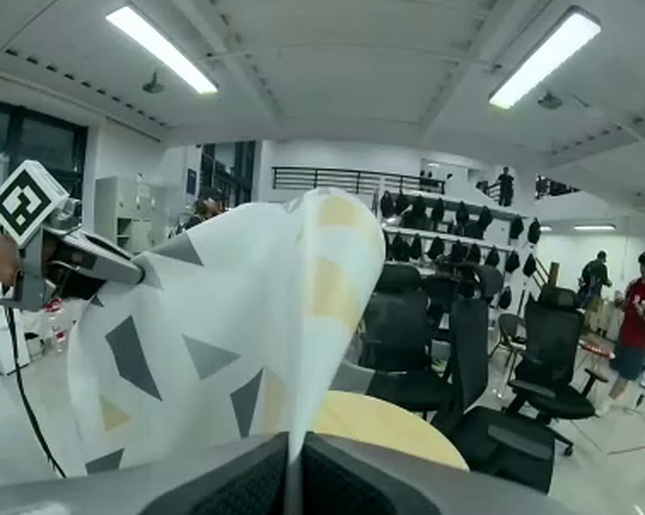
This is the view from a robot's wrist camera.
Work out how far pixel column 72, row 239 is from the camera's viewpoint.
[1] 0.21m [2] 0.44m
Answer:
1
Work out how far pixel column 147, row 280 is from the camera's viewpoint.
[1] 0.26m [2] 0.53m
Answer:
1
Work out how far pixel column 115, row 101 is from the camera's viewpoint.
[1] 2.27m [2] 1.19m [3] 4.36m [4] 8.35m
Answer:
1
Work out how far pixel column 190, row 82 is from the camera's viewpoint.
[1] 1.05m [2] 1.77m [3] 0.62m [4] 0.37m
Answer:
2
